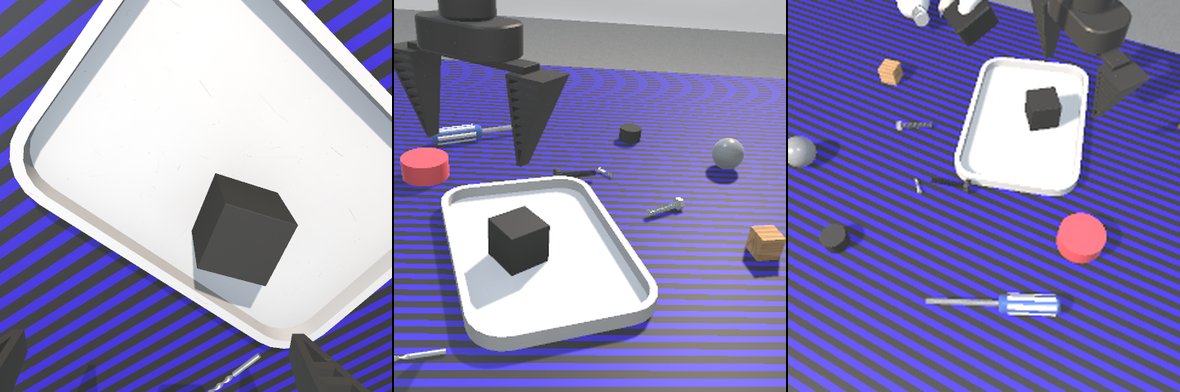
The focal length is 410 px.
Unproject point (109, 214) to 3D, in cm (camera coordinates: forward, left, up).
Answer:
(25.1, 5.4, -1.1)

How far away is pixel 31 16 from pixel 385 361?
0.348 meters

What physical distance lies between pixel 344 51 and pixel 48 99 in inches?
6.00

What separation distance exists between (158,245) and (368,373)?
8.38 inches

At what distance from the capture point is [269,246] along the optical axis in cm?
22.0

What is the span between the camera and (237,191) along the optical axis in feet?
0.756

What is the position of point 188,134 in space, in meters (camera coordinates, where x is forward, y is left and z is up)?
(0.233, 0.004, 0.035)

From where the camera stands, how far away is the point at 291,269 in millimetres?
280

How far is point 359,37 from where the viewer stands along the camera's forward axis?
221 millimetres

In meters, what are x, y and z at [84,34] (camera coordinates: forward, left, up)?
(0.195, 0.053, 0.077)

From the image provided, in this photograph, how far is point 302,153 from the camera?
9.60 inches

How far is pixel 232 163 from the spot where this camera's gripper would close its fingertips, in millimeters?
118

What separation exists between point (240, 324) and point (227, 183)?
10.6 cm

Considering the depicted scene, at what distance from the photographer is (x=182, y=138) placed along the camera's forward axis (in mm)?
234

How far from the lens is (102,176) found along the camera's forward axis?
240 millimetres

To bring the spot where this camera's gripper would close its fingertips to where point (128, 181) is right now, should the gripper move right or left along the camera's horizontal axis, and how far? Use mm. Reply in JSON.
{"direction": "left", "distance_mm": 26}

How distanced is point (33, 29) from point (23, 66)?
0.020m

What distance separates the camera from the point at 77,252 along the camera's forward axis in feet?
0.865

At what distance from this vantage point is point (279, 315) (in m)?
0.297

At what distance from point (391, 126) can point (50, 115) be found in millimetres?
196
